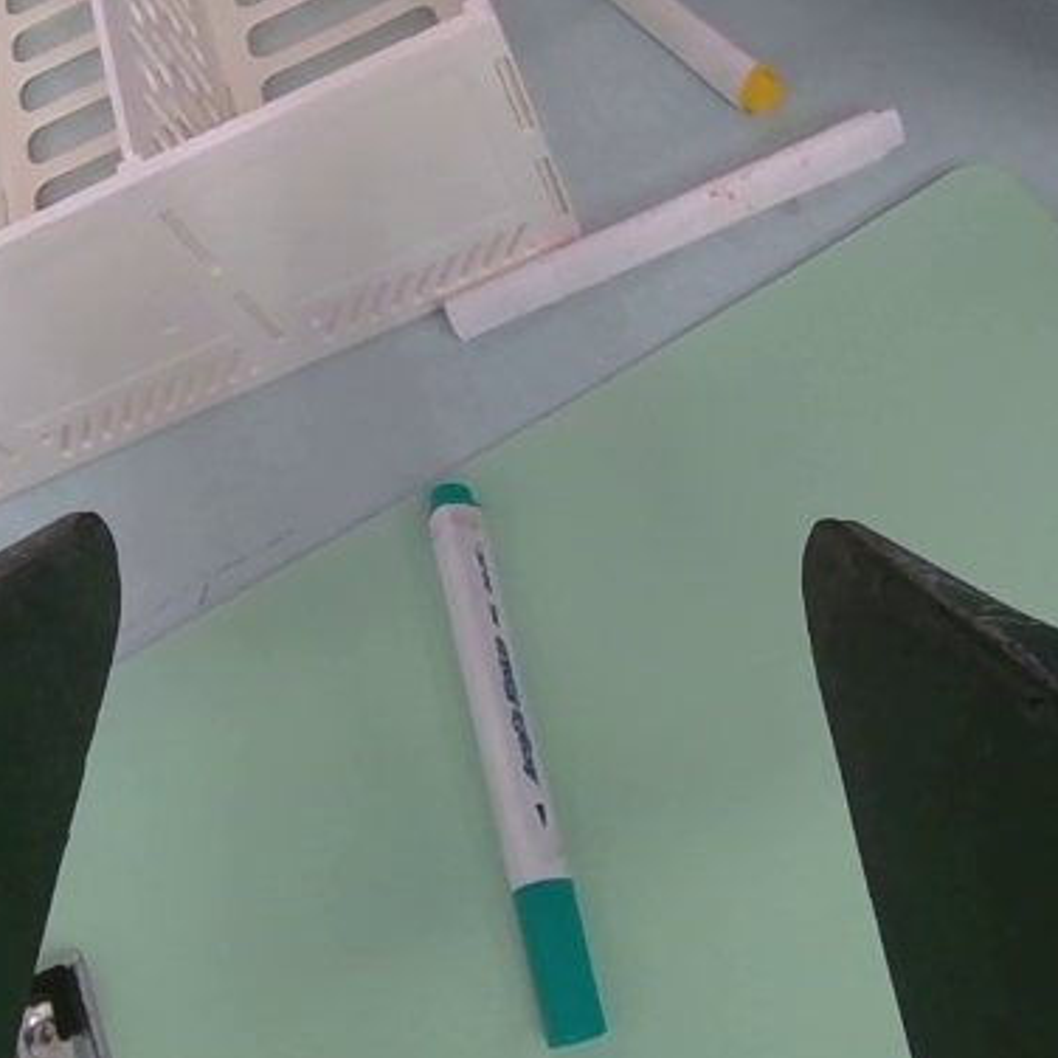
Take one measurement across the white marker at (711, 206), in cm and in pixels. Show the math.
Physical size ≈ 12.2 cm
Edges: (450, 323), (900, 123)
Size in the image = √((900 − 450)² + (323 − 123)²) = 492 px
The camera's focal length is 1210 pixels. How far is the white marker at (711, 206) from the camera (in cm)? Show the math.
Depth = focal length × physical size / size in the image = 1210 × 12.2 / 492 = 30.0 cm
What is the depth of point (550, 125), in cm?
33.9
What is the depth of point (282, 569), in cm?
30.5
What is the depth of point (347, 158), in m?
0.265
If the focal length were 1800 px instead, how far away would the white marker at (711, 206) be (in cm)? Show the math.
Depth = focal length × physical size / size in the image = 1800 × 12.2 / 492 = 44.6 cm
